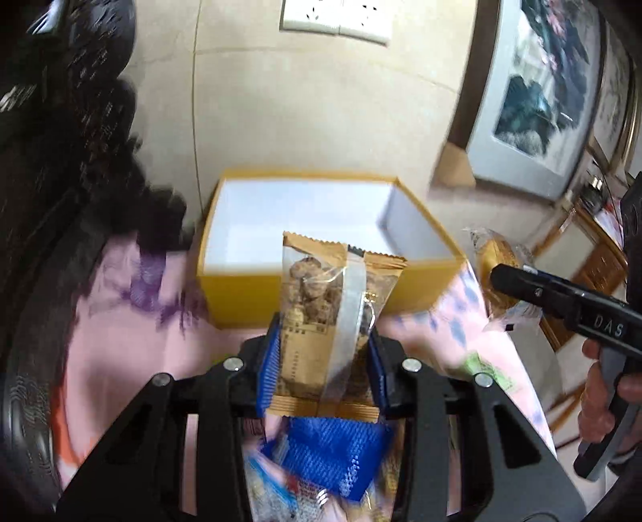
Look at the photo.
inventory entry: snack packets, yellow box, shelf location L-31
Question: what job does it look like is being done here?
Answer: putting snack packets into a box

Question: what depth is the spot at (x=325, y=321) at
Answer: 3.9 in from the camera.

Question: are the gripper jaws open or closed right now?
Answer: they're partly open, closed around a snack packet.

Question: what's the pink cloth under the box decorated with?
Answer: it has purple and blue printed shapes on it.

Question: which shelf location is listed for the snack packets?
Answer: shelf L-31

